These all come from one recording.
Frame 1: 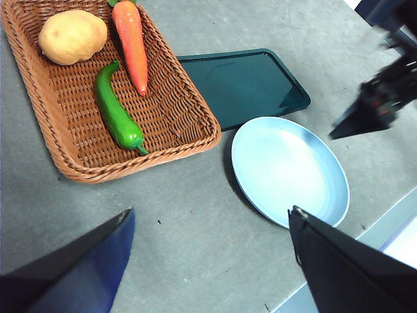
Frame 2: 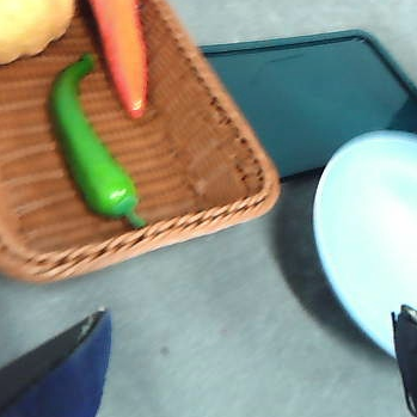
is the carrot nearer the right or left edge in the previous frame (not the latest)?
left

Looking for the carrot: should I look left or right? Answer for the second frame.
left

